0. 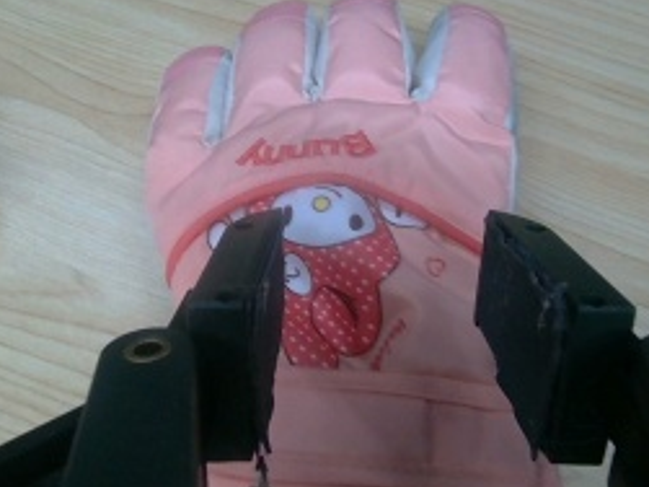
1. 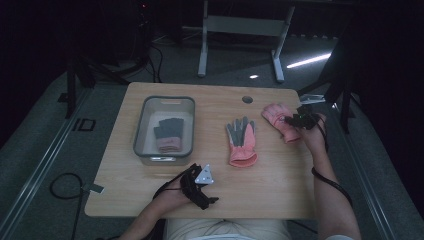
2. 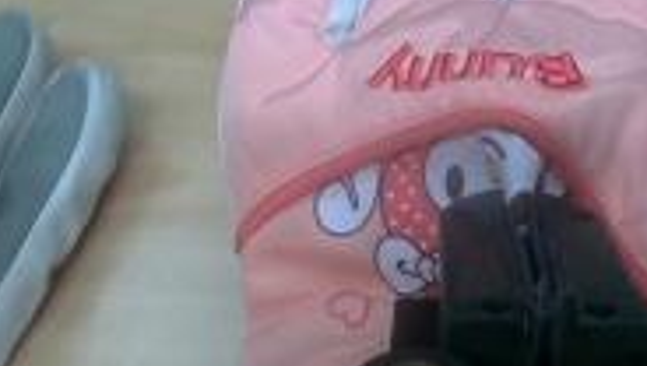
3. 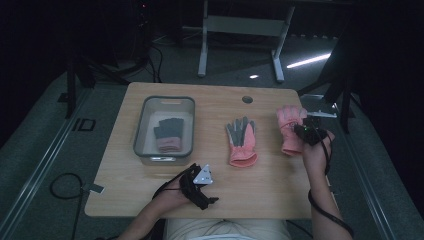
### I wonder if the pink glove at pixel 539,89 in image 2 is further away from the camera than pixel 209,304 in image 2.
Nope.

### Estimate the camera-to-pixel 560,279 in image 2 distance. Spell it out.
Eighty-five millimetres.

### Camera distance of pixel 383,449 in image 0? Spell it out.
One hundred six millimetres.

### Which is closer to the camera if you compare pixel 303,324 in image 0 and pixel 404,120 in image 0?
Pixel 303,324 in image 0.

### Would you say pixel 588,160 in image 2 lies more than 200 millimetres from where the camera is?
Nope.

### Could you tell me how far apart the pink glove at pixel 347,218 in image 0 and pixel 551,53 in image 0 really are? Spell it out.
One hundred thirty-six millimetres.

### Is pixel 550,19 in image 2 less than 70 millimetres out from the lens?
Nope.

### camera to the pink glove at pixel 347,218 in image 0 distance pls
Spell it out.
One hundred twenty-seven millimetres.

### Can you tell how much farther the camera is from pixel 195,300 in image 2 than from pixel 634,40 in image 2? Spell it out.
Ninety-eight millimetres.

